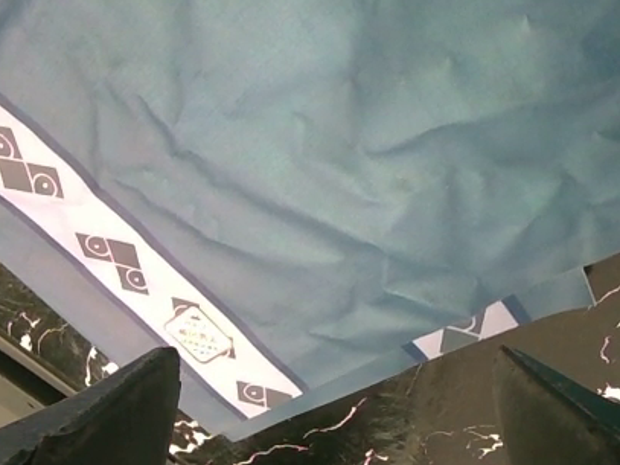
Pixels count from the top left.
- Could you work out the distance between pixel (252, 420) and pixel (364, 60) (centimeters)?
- approx. 20 centimeters
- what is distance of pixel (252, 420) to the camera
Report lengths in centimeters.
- approx. 32 centimeters
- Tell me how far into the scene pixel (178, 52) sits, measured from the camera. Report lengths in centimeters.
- approx. 22 centimeters
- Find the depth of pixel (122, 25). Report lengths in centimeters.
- approx. 22 centimeters
